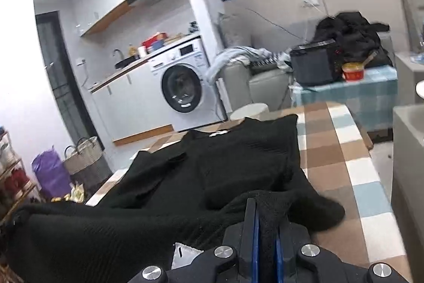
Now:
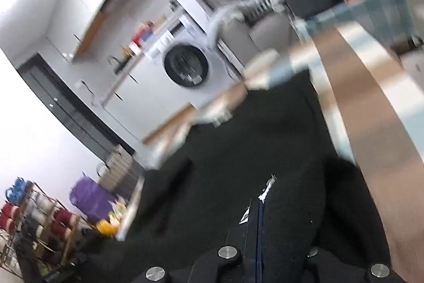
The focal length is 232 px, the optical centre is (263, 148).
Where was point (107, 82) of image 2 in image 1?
[104, 71]
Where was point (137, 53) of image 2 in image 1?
[142, 57]
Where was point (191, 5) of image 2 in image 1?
[207, 34]
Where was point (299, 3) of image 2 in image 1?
[303, 70]
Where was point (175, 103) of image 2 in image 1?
[157, 120]
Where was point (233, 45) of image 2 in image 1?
[230, 86]
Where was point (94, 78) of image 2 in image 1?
[95, 63]
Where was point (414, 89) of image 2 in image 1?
[371, 169]
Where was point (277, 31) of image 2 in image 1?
[274, 88]
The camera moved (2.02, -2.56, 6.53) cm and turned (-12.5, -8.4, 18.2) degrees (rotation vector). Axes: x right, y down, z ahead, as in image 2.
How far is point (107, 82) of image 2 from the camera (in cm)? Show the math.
Match in image 1: (104, 71)
Lens distortion: too large to triangulate
Estimated depth ≈ 310.4 cm
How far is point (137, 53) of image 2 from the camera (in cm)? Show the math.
Match in image 1: (142, 57)
Lens distortion: too large to triangulate
Estimated depth ≈ 231.0 cm
